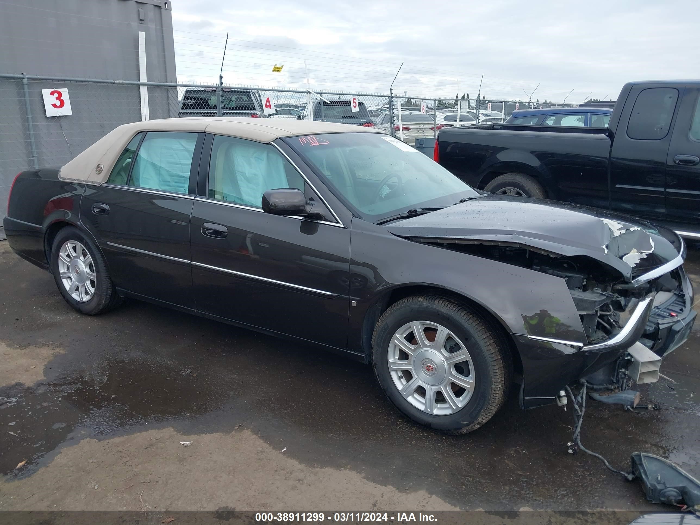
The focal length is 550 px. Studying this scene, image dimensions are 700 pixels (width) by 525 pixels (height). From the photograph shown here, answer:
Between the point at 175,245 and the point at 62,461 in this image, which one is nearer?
the point at 62,461

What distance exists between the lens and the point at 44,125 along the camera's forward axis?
26.8ft

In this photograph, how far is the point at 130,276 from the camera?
4.24 meters

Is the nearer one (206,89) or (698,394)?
(698,394)

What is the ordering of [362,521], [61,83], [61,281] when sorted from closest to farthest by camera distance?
[362,521], [61,281], [61,83]

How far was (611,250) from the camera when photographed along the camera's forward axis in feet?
9.73

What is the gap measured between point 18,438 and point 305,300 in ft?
5.71

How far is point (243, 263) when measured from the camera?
11.6 feet

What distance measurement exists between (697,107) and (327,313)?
472cm

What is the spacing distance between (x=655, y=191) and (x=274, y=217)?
4361 millimetres

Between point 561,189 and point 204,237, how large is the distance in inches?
167

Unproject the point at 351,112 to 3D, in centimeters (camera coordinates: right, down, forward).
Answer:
(3, -350, 1280)

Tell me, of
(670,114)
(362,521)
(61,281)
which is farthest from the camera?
(670,114)

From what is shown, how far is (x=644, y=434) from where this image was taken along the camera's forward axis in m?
3.03

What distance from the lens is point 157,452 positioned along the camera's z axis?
2.88 m

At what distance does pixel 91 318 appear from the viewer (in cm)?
468

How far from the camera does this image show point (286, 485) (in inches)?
103

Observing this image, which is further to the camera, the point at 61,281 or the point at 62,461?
the point at 61,281

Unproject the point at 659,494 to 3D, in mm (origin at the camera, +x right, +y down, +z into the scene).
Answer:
(1367, 1025, 2430)

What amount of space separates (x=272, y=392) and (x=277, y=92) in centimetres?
770

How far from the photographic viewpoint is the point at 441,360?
2936 mm

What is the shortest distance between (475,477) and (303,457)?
0.87m

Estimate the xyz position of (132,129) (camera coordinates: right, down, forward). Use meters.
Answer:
(-1.71, -1.05, 4.34)
